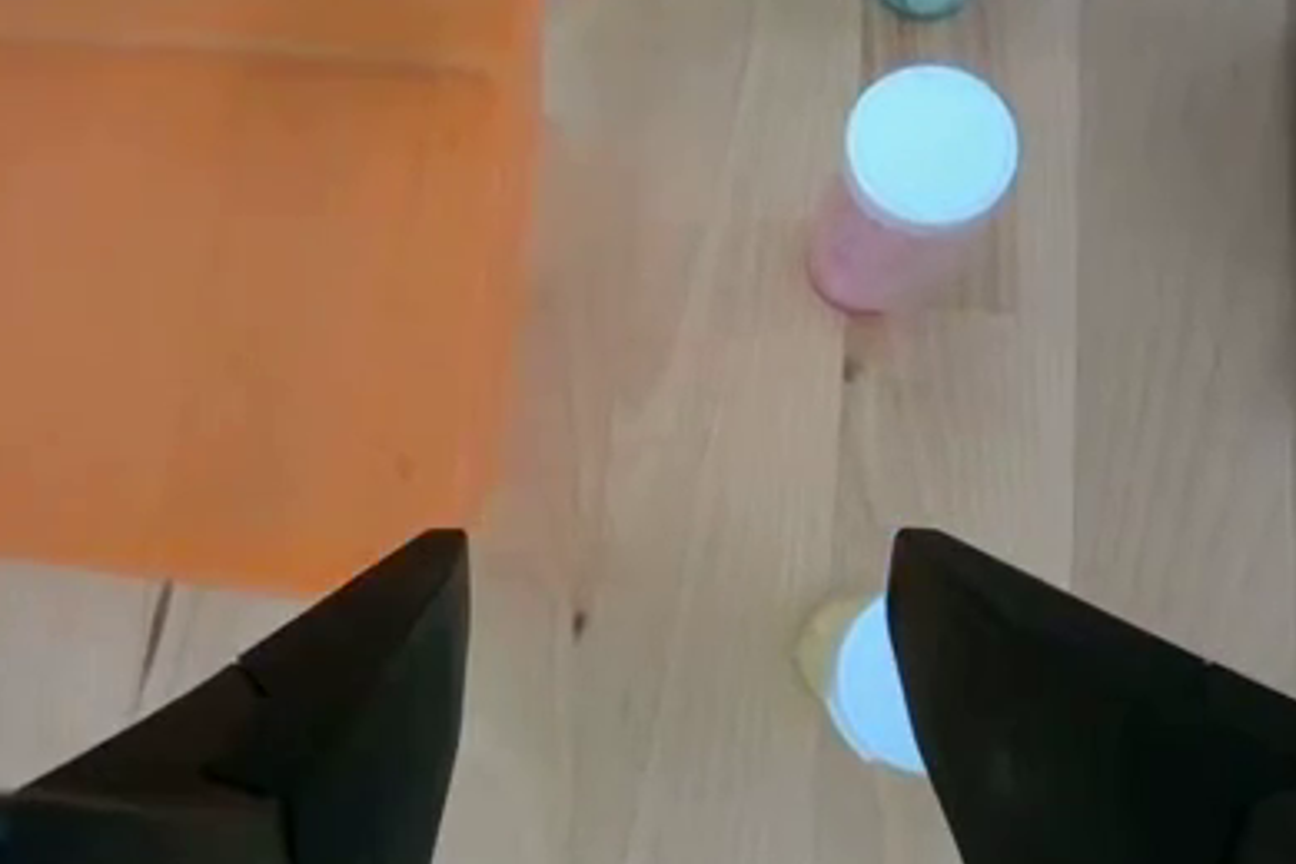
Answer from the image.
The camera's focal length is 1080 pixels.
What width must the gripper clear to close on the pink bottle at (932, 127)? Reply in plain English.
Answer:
I'd put it at 0.9 inches.
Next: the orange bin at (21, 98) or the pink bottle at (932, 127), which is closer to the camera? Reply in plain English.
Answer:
The nearer one is the pink bottle.
